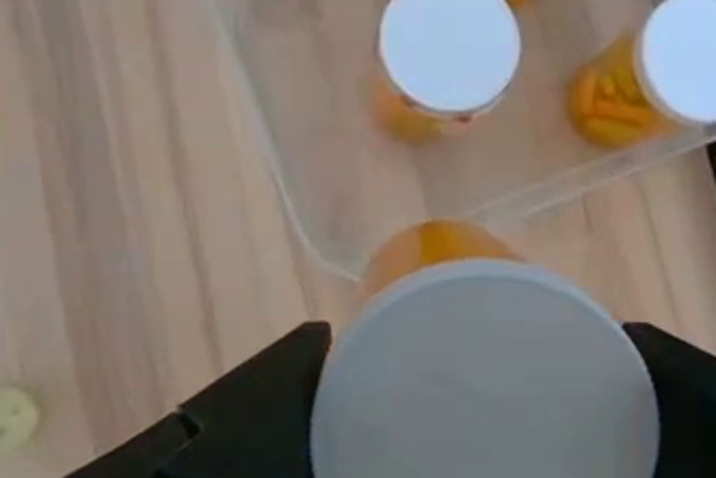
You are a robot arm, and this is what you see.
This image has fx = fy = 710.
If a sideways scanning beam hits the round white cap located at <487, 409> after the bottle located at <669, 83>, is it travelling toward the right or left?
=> left
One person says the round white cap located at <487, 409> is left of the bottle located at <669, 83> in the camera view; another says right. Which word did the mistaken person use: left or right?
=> right
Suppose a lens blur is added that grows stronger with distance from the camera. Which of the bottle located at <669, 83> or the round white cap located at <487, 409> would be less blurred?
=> the round white cap
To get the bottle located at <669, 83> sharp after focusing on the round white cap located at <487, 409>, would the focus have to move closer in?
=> no
